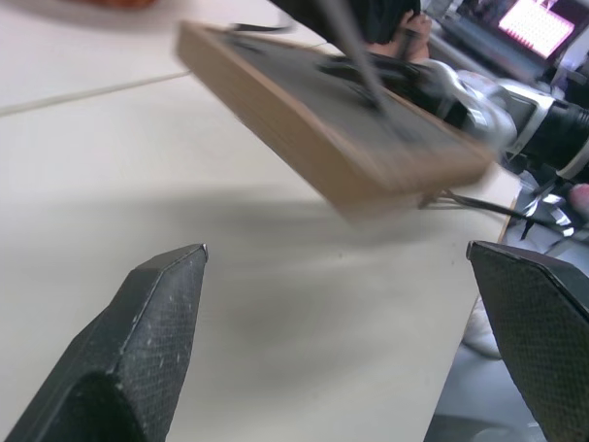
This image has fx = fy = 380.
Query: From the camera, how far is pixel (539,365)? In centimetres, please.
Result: about 7.2 centimetres
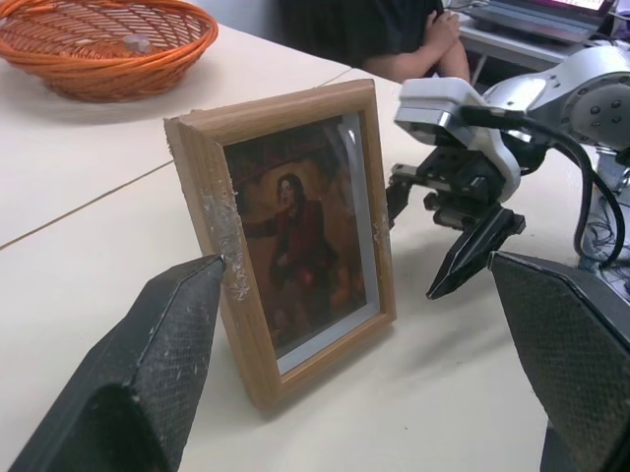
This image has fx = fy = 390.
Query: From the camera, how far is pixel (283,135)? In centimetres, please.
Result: about 19.3 centimetres
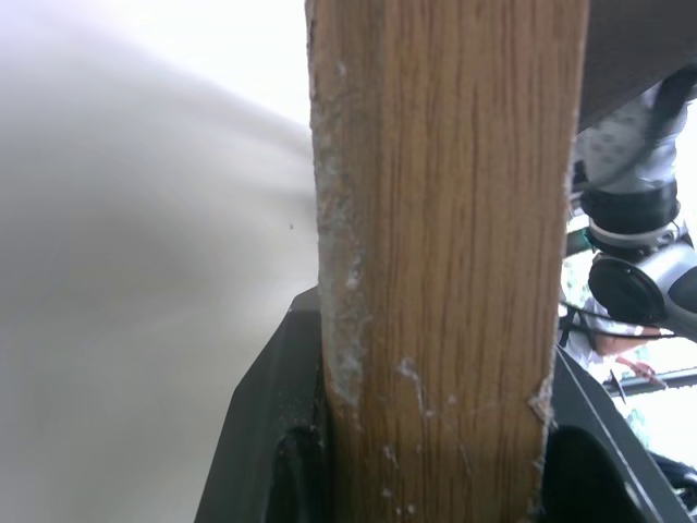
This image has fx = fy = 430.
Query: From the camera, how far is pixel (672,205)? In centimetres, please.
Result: about 29.3 centimetres
